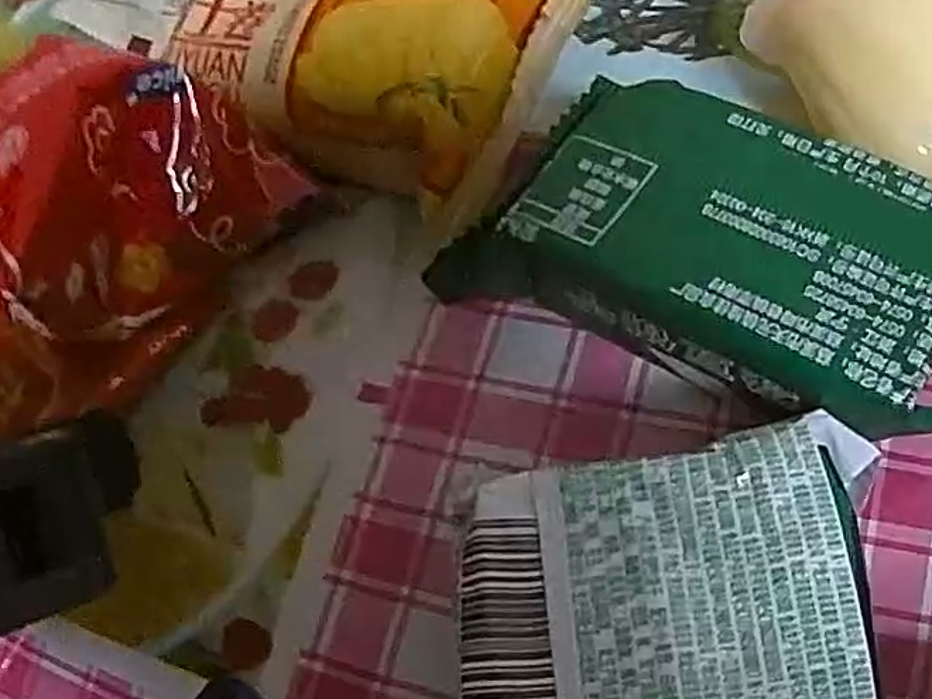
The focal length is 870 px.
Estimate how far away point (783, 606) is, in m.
0.099
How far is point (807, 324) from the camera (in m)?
0.111
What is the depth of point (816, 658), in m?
0.096
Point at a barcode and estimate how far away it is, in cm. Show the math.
Location: (507, 660)
Endpoints: (460, 651), (550, 648)
Size in the image = sqrt((550 - 460)^2 + (651 - 648)^2) = 90 px
Physical size ≈ 1.1 cm
Distance from the camera = focal length * physical size / size in the image = 870 * 1.1 / 90 = 10.6 cm
